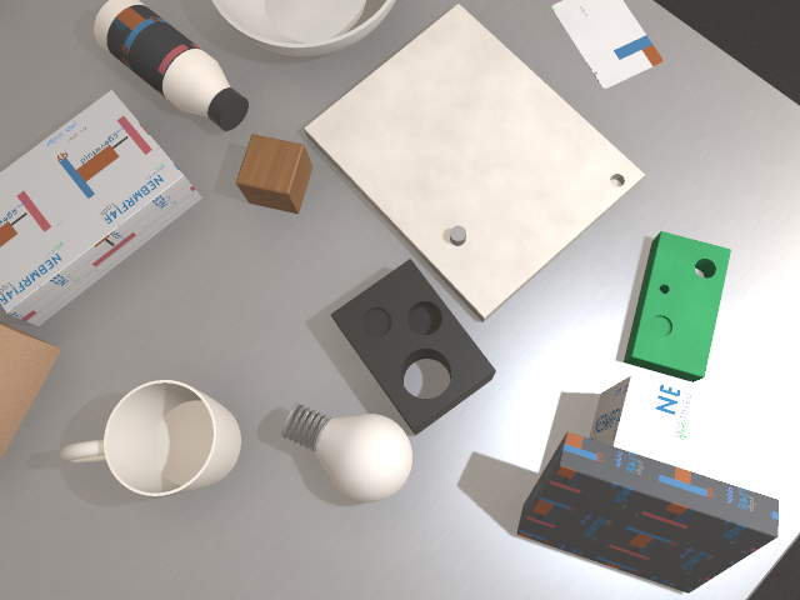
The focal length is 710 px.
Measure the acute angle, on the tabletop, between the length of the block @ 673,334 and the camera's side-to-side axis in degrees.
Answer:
73
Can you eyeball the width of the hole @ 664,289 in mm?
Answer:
7
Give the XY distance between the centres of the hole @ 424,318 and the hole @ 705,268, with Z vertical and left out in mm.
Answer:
199
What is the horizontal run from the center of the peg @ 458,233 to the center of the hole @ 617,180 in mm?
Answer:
126
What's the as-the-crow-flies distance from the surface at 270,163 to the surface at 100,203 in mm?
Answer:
125
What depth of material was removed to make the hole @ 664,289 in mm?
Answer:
13
